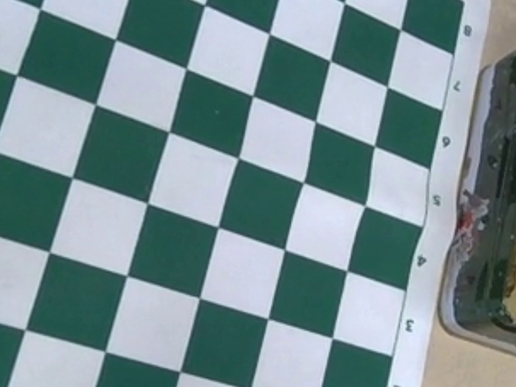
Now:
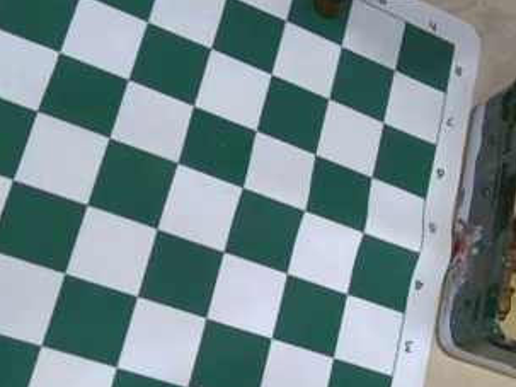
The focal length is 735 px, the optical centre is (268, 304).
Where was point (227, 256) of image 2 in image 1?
[221, 232]
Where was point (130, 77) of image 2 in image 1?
[117, 37]
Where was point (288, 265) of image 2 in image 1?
[286, 241]
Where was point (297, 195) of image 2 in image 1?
[295, 166]
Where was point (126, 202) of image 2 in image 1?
[114, 174]
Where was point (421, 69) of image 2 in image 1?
[428, 28]
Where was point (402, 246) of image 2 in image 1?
[405, 220]
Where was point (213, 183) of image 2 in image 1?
[207, 153]
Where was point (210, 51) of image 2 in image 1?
[203, 9]
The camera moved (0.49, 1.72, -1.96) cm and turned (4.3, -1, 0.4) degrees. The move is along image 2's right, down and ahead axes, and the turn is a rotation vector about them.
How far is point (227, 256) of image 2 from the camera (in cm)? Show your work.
Match in image 1: (221, 232)
Lens distortion: small
Corrected for the turn = (221, 232) rotated by (-4.3, 1, -0.4) degrees = (234, 288)
Disparity in y = 288 - 256 = 32 px
Pixels from centre = 288 - 304 = -16 px
Depth = (focal length · move down - pixels from centre · move ahead) / disparity = (735 · 1.72 - (-16) · (-1.96)) / 32 = (1264.2 - 31.36) / 32 = 1232.84 / 32 = 38.5 cm
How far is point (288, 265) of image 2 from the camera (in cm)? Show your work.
Match in image 1: (286, 241)
Lens distortion: small
Corrected for the turn = (286, 241) rotated by (-4.3, 1, -0.4) degrees = (299, 296)
Disparity in y = 296 - 265 = 31 px
Pixels from centre = 296 - 304 = -8 px
Depth = (focal length · move down - pixels from centre · move ahead) / disparity = (735 · 1.72 - (-8) · (-1.96)) / 31 = (1264.2 - 15.68) / 31 = 1248.52 / 31 = 40.3 cm
